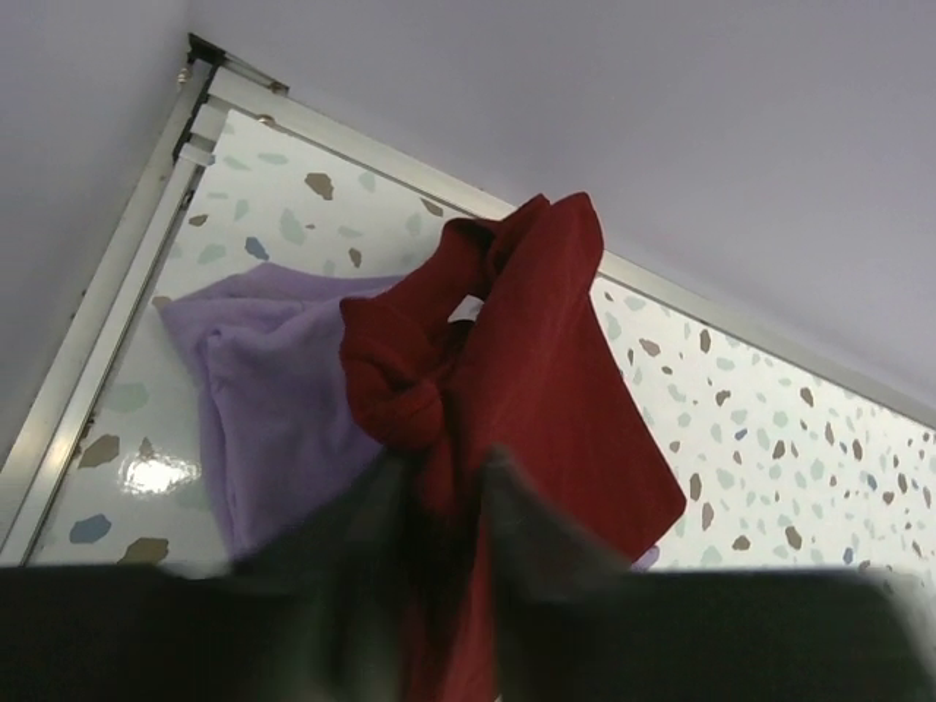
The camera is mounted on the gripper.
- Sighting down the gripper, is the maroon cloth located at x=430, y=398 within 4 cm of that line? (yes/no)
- yes
